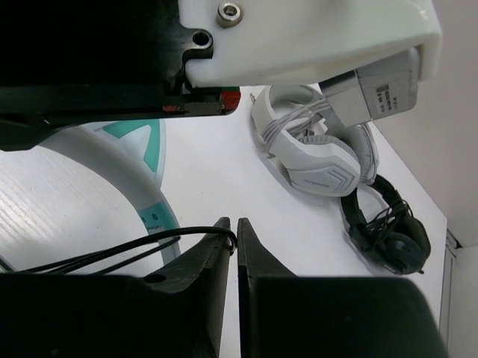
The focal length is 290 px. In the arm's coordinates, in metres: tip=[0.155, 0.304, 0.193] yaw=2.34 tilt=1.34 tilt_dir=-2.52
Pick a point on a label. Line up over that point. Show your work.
Label: at (382, 89)
Where the gripper would land: (143, 261)
Error right in the picture ~ 0.003 m
Error up in the picture ~ 0.018 m
Picture right, in the arm's axes = (cos(yaw), sin(yaw)) = (cos(2.34), sin(2.34)) = (-0.696, 0.718)
Picture up, in the arm's axes = (-sin(yaw), cos(yaw)) = (-0.718, -0.696)
Move = error right * picture right + error up * picture up = 0.003 * (-0.696, 0.718) + 0.018 * (-0.718, -0.696) = (-0.015, -0.010) m
Goal = tip + move = (0.155, 0.304) + (-0.015, -0.010) = (0.140, 0.294) m
Length of the move = sqrt((-0.015)**2 + (-0.010)**2) = 0.018 m
Lined up before moving (within 0.02 m)? 0.018 < 0.02, so yes
